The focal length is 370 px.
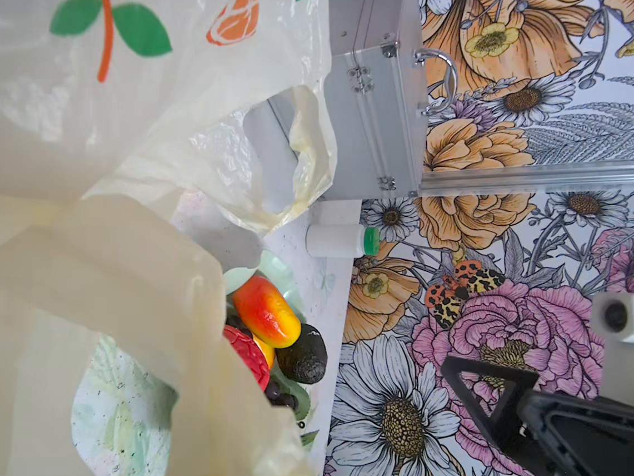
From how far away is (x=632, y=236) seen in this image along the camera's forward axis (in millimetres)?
820

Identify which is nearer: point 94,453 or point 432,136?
point 94,453

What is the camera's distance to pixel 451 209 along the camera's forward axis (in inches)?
37.26

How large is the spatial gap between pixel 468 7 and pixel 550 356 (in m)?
0.585

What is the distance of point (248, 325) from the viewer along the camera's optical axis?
356 mm

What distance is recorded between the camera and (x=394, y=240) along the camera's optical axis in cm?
95.9

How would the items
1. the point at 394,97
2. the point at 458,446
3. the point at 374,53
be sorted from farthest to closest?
the point at 458,446
the point at 394,97
the point at 374,53

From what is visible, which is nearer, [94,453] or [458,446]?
[94,453]

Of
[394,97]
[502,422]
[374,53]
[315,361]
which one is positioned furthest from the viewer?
[394,97]

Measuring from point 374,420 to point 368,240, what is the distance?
0.424 metres

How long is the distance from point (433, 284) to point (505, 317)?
14.4 centimetres

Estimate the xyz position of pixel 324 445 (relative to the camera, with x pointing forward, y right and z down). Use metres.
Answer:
(0.733, 0.011, 0.384)

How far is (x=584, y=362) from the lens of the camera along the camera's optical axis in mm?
759

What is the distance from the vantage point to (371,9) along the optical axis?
1.443 ft

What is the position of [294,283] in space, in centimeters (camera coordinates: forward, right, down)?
(43.7, -3.0, 5.0)

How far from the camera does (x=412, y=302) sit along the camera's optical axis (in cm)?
88.7

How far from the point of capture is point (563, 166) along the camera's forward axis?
0.879 m

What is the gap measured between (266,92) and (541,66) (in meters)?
0.605

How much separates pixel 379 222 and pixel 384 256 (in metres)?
0.088

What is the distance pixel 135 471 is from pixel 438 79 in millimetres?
703

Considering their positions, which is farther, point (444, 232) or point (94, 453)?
point (444, 232)

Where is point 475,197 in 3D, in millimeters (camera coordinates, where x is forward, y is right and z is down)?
(940, 348, -82)

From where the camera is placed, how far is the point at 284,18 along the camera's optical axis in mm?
197
